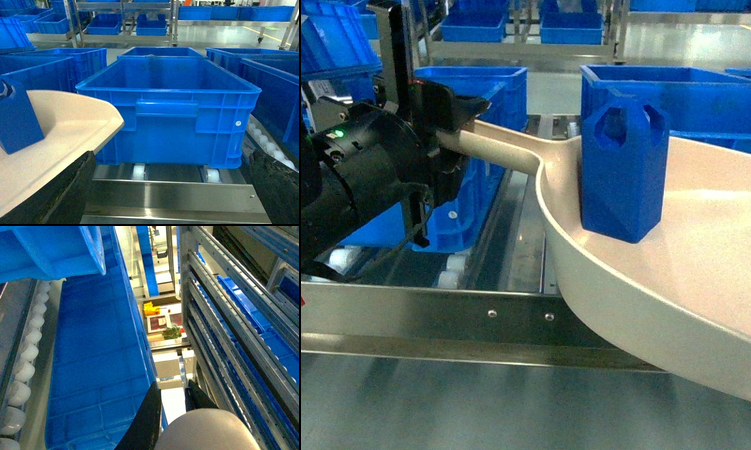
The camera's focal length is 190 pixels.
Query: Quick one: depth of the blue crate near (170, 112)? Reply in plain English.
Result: Its depth is about 31.2 cm.
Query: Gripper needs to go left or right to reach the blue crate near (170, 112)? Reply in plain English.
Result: My answer: right.
